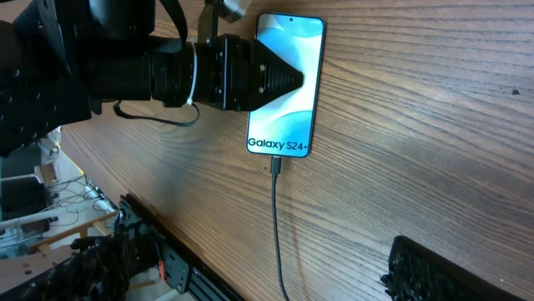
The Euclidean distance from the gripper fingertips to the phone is 28 cm.
